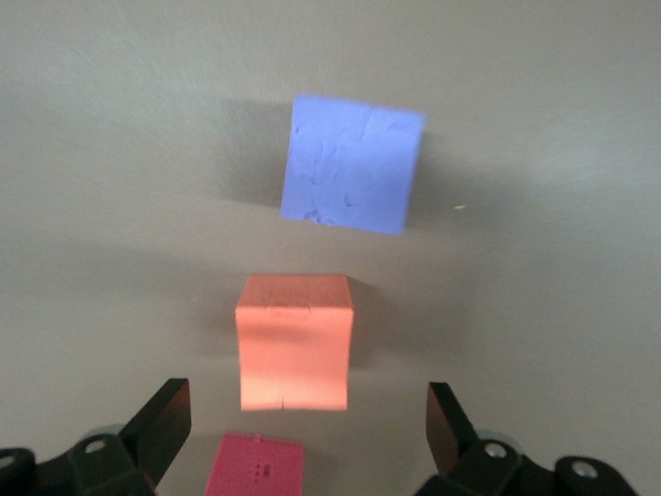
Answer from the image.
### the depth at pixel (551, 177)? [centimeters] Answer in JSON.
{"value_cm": 25.5}

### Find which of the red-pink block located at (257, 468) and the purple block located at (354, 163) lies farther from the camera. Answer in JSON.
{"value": "red-pink block"}

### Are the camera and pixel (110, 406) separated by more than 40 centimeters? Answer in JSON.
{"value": false}

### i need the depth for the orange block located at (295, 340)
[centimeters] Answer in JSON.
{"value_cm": 21.7}

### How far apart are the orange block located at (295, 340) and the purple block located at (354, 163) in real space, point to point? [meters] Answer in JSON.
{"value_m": 0.098}

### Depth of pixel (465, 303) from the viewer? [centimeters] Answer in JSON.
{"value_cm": 27.4}

